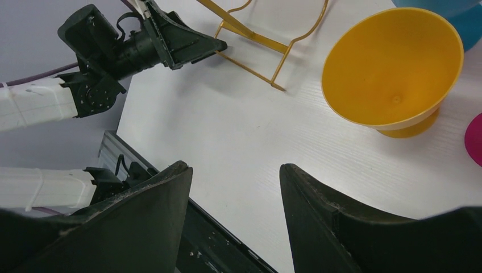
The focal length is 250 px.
> From the camera's view, which way should the gripper move to reach the blue cup at (x=461, y=11): right or left?
right
> Stitching this image onto the right end of a panorama, would the blue cup at (x=461, y=11) sit nearer the stitch line than the far edge?
no
